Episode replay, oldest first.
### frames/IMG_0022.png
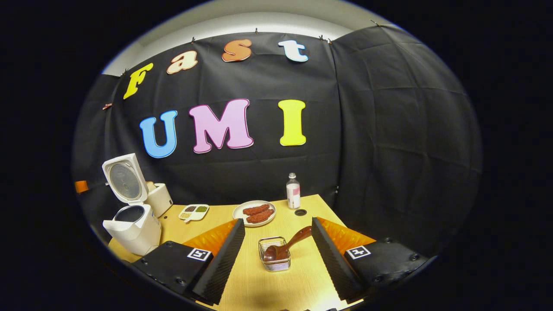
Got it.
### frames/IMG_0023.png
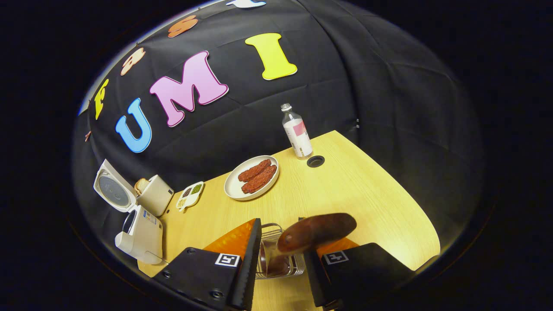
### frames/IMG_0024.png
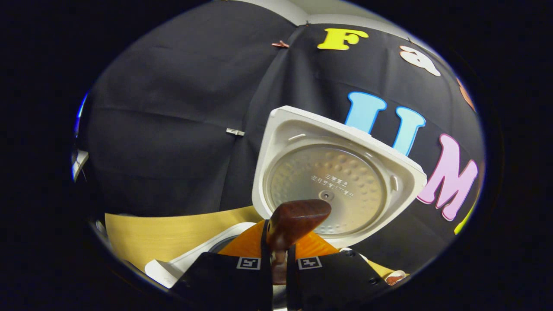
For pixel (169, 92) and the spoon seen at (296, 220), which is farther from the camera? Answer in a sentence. That would be pixel (169, 92).
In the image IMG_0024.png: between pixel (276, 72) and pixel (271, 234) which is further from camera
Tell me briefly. Pixel (276, 72), I'd say.
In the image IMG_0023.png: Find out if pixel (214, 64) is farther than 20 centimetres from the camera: yes
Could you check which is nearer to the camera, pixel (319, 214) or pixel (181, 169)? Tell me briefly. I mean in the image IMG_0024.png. Going with pixel (319, 214).
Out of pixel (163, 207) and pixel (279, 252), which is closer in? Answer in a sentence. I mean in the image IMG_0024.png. It's pixel (279, 252).
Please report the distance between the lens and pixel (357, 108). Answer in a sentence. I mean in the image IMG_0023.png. It's about 63.5 centimetres away.
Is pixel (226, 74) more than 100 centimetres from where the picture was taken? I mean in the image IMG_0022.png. no
